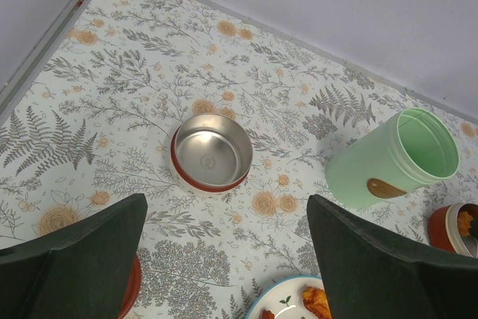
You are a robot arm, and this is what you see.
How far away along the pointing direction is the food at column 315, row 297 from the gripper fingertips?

About 23 millimeters.

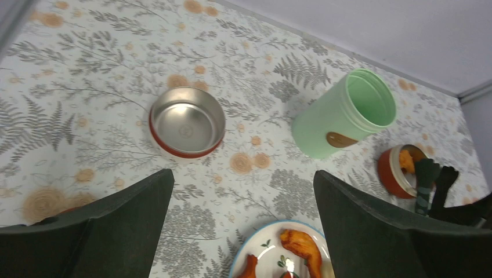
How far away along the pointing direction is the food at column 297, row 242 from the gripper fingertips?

About 46 millimeters.

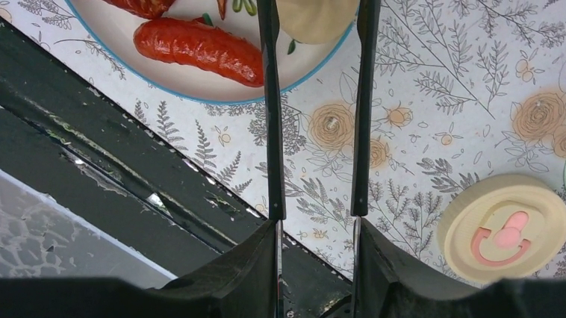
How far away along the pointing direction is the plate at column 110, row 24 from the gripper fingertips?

About 139 millimeters.

